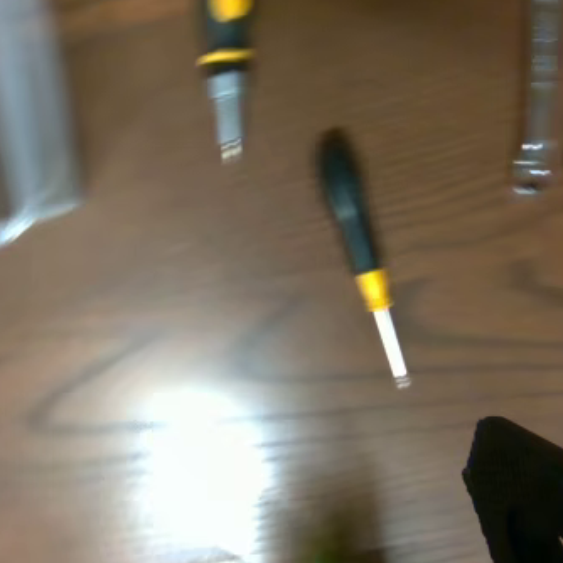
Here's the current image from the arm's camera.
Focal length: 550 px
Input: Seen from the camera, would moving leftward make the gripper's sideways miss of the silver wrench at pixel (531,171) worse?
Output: Yes.
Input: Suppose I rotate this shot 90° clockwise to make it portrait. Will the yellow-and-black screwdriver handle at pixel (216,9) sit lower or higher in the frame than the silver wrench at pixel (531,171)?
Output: Higher.
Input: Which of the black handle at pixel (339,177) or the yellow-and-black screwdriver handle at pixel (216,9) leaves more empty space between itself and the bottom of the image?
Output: The yellow-and-black screwdriver handle.
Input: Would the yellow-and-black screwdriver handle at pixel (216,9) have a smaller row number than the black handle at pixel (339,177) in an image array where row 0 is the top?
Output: Yes.
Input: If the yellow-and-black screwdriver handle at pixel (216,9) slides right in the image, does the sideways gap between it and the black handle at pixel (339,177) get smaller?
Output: Yes.
